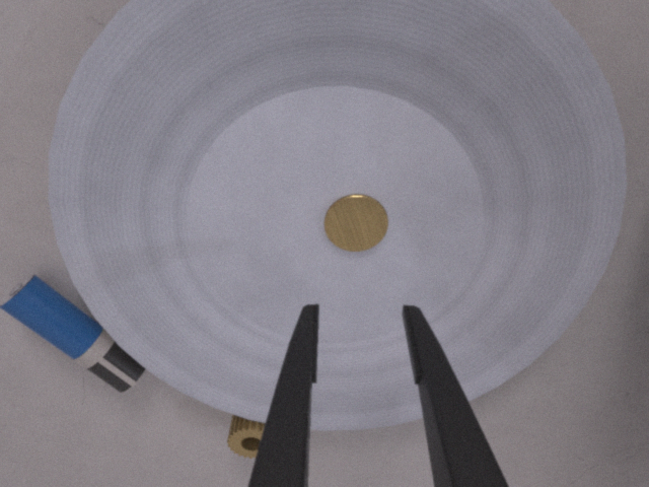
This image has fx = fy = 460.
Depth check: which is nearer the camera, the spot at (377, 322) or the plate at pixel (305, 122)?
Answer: the plate at pixel (305, 122)
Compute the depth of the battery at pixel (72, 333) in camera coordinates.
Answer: 7.8 inches
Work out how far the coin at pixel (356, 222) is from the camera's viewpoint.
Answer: 7.0 inches
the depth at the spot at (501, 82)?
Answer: 5.7 inches
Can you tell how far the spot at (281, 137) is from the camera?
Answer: 6.4 inches
